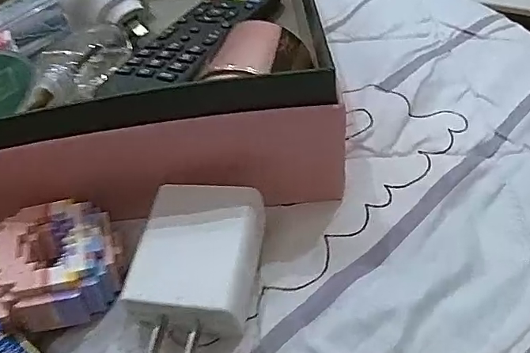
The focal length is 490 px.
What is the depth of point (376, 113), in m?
0.213
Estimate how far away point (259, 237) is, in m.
0.171
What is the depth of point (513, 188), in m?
0.177
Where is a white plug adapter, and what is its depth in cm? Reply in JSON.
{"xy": [192, 273], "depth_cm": 15.5}
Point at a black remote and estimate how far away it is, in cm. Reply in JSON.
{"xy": [175, 55], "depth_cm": 23.4}
